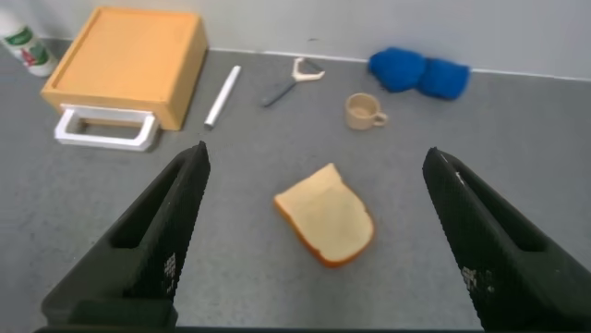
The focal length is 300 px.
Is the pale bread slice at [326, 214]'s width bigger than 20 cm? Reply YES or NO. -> NO
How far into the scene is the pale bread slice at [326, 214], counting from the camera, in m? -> 0.428
